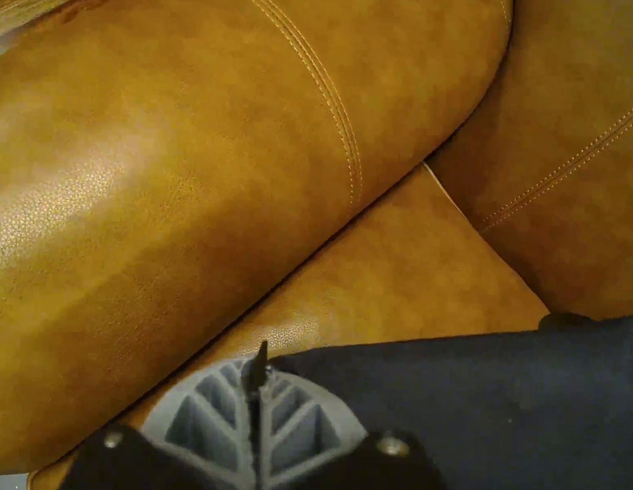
1. Give the 3D distance separating pixel (586,301) and pixel (98,343).
around 20.6 inches
2. Is pixel (181,265) less than 12 inches from the camera?
yes
3. Tell me the depth offset from pixel (98,343) to pixel (396,289).
around 8.0 inches
4. Could you check if pixel (586,301) is closer to the camera than 9.8 inches?
no
5. I'd like to know which is nearer the camera: pixel (2,310) or pixel (454,161).
pixel (2,310)
6. What is the direct line distance between pixel (2,310) and pixel (396,289)?
around 13.2 inches
